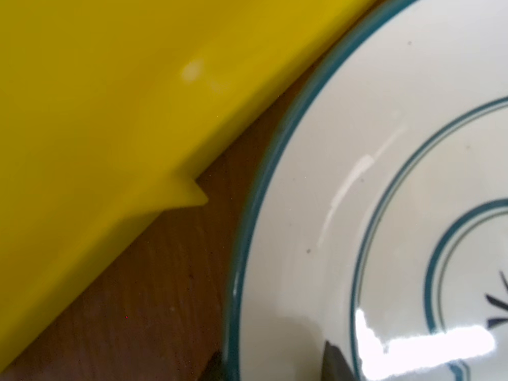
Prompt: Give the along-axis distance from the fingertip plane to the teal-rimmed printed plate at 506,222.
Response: About 26 millimeters.

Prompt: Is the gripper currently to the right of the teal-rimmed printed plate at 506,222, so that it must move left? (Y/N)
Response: N.

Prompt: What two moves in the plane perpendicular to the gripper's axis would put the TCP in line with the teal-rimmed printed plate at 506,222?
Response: Right 73 millimeters / up 26 millimeters.

